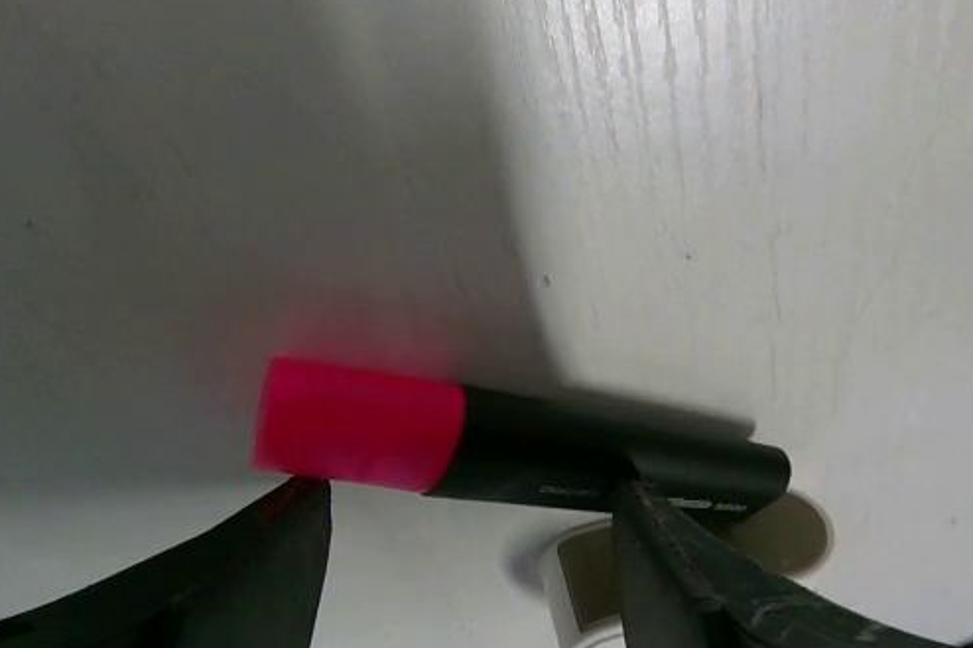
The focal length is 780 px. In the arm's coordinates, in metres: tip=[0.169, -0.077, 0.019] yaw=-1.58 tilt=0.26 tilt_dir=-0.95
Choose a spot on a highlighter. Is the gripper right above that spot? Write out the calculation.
Highlighter: pixel (530, 448)
Going straight down, the gripper lands at: (467, 492)
Offset right in the image ≈ 0.011 m
Offset up in the image ≈ 0.013 m
Image right, in the arm's axes = (cos(yaw), sin(yaw)) = (cos(-1.58), sin(-1.58)) = (-0.009, -1.000)
Image up, in the arm's axes = (-sin(yaw), cos(yaw)) = (1.000, -0.009)
Move = offset right * image right + offset up * image up = 0.011 * (-0.009, -1.000) + 0.013 * (1.000, -0.009) = (0.013, -0.011) m
New position = tip + move = (0.169, -0.077) + (0.013, -0.011) = (0.182, -0.088) m
Length of the move = sqrt(0.013^2 + (-0.011)^2) = 0.017 m
Lined up (within 0.02 m)? 0.017 < 0.02, so yes
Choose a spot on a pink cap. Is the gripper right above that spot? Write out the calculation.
Pink cap: pixel (359, 424)
Going straight down, the gripper lands at: (467, 492)
Offset right in the image ≈ -0.018 m
Offset up in the image ≈ 0.023 m
Image right, in the arm's axes = (cos(yaw), sin(yaw)) = (cos(-1.58), sin(-1.58)) = (-0.009, -1.000)
Image up, in the arm's axes = (-sin(yaw), cos(yaw)) = (1.000, -0.009)
Move = offset right * image right + offset up * image up = -0.018 * (-0.009, -1.000) + 0.023 * (1.000, -0.009) = (0.023, 0.018) m
New position = tip + move = (0.169, -0.077) + (0.023, 0.018) = (0.192, -0.059) m
Length of the move = sqrt(0.023^2 + 0.018^2) = 0.029 m
Lined up (within 0.02 m)? 0.029 >= 0.02, so no
